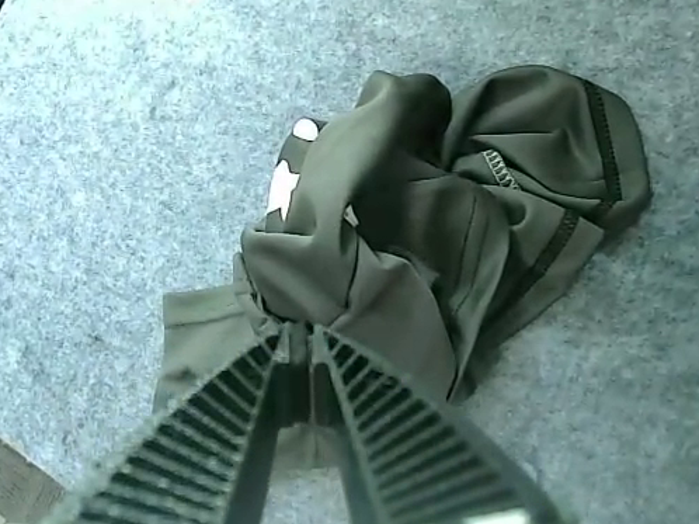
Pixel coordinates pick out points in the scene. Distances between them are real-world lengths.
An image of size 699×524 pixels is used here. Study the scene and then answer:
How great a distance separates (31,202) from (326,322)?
0.23 metres

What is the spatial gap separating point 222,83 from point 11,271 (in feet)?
0.54

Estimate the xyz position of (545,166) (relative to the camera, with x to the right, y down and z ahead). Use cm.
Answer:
(8.9, -4.3, 28.7)

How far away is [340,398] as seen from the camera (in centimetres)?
10.8

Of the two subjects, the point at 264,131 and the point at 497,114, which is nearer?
the point at 497,114

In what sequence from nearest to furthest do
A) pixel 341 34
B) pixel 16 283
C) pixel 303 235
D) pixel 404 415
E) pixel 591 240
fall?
1. pixel 404 415
2. pixel 303 235
3. pixel 591 240
4. pixel 341 34
5. pixel 16 283

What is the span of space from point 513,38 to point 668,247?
12.1cm

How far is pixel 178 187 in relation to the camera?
346mm

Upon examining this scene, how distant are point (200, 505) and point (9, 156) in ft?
1.17

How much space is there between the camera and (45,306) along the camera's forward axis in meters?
0.36

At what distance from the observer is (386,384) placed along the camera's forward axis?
0.11 m

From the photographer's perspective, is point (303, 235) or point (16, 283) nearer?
point (303, 235)

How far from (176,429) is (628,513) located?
9.61 inches

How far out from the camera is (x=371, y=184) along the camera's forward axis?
0.762ft

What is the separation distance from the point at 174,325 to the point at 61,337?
0.07m

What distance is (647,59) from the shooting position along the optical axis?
0.947 feet

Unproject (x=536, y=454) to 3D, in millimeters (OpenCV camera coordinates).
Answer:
(84, 86, 289)

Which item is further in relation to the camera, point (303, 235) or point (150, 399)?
point (150, 399)

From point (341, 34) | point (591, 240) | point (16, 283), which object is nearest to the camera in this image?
point (591, 240)

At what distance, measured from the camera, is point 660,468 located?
27.6 centimetres

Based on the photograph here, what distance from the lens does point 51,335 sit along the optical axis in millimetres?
359

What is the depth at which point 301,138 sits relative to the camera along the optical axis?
0.27 metres

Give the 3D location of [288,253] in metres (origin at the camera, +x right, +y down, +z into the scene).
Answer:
(-0.022, -0.003, 0.229)
